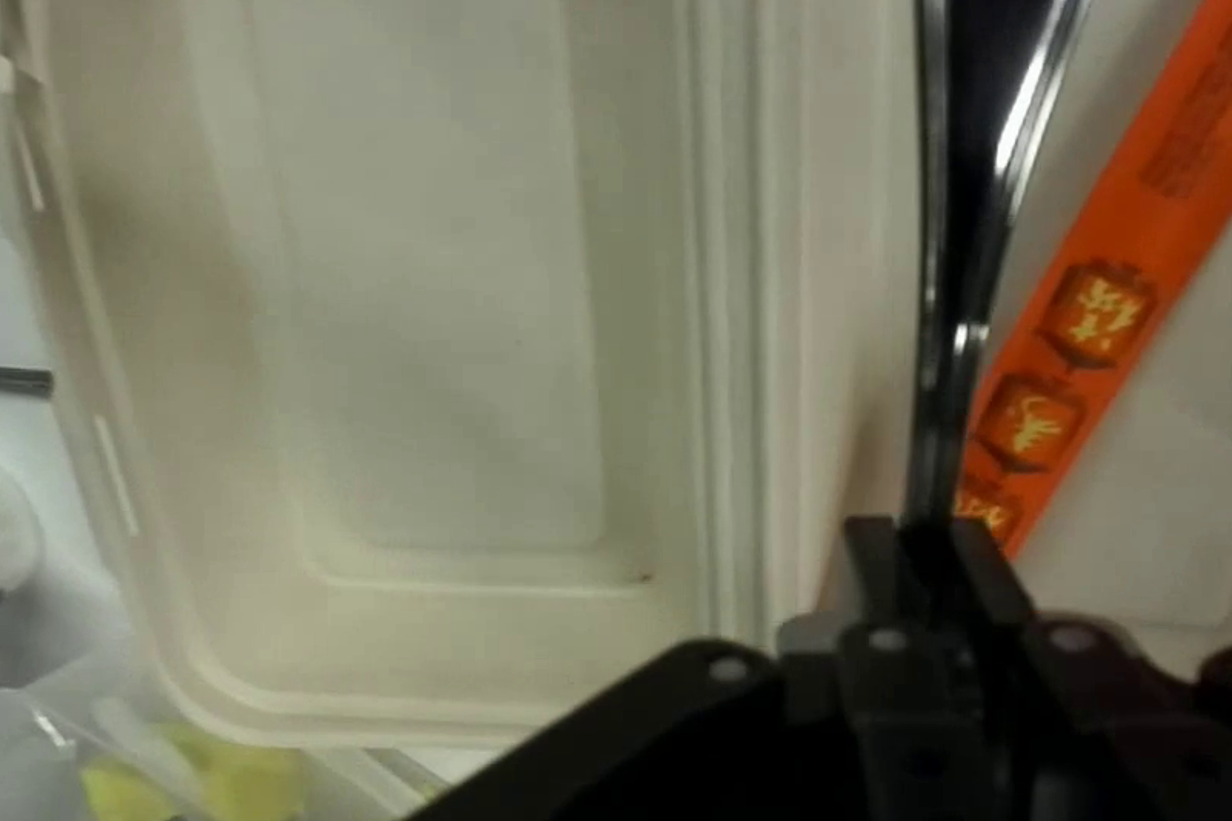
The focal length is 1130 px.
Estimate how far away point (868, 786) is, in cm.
9.5
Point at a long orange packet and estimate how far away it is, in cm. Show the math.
Position in the image: (1178, 183)
Opposite edges: (1105, 169), (1218, 241)
Size in pixels = √((1218 − 1105)² + (241 − 169)²) = 134 px
Actual size ≈ 2.8 cm
Distance = focal length × actual size ÷ size in pixels = 1130 × 2.8 ÷ 134 = 23.6 cm
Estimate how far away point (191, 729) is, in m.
0.373
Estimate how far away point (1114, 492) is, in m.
0.268
